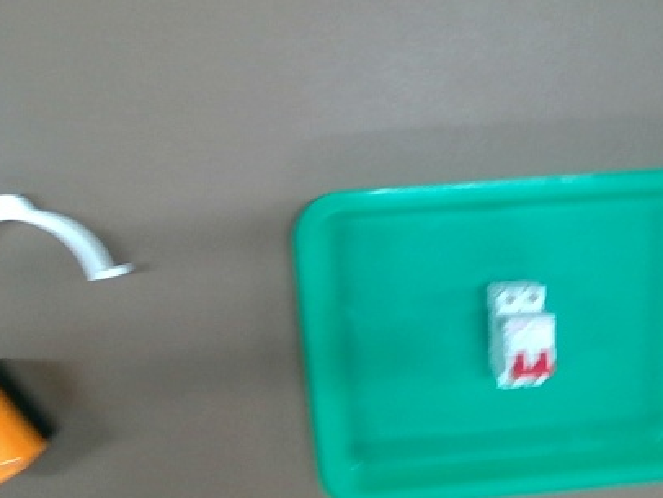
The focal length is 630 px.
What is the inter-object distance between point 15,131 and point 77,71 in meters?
0.065

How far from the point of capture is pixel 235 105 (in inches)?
19.33

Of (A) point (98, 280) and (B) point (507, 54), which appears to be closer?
(B) point (507, 54)

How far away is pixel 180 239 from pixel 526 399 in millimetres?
315

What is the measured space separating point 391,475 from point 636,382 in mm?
228

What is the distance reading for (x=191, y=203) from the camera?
505mm

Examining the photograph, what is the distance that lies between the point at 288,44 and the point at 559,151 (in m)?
0.221

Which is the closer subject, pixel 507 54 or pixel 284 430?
pixel 507 54

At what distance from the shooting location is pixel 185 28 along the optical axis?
0.483 m

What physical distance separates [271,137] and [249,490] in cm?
29.9

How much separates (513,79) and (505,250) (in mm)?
132

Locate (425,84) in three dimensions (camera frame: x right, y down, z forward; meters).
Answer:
(0.072, -0.124, 0.483)

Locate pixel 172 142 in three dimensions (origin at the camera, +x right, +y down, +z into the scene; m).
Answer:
(-0.118, -0.078, 0.497)

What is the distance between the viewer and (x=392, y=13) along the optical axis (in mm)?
476

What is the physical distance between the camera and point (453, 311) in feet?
1.678

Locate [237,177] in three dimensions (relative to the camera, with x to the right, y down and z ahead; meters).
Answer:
(-0.070, -0.054, 0.500)

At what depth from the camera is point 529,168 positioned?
49.1 centimetres

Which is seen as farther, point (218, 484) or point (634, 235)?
point (218, 484)

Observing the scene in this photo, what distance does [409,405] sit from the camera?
52.7 centimetres

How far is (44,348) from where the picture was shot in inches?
20.78

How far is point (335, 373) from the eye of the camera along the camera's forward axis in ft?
1.671
